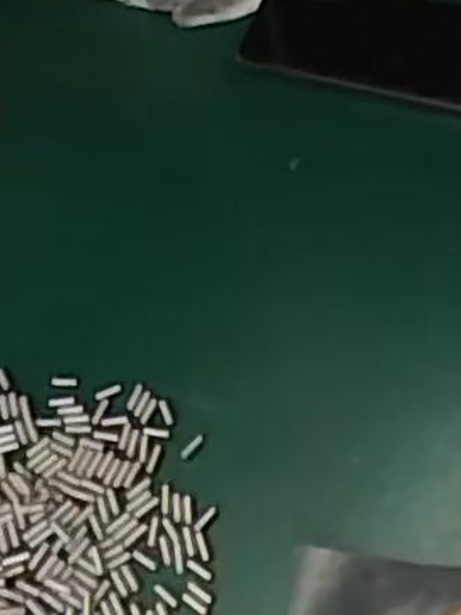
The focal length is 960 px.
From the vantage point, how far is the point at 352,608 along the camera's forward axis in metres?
0.41

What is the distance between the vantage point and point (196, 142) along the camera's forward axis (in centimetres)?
60.1

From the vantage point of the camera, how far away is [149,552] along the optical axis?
442 millimetres

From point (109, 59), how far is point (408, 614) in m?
0.37

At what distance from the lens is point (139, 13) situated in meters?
0.61

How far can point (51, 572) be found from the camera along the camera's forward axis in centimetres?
44.6

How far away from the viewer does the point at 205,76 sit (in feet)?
1.88

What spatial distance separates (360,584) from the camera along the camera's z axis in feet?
1.34

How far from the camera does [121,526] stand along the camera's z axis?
450mm

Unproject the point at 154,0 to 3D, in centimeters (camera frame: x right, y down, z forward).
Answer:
(-4.7, -19.2, 59.9)

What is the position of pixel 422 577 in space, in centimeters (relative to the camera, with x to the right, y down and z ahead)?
(8.1, 11.3, 40.2)

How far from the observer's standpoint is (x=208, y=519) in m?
0.44

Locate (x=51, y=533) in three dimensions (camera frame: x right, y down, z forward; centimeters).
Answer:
(-8.1, 10.3, 45.5)
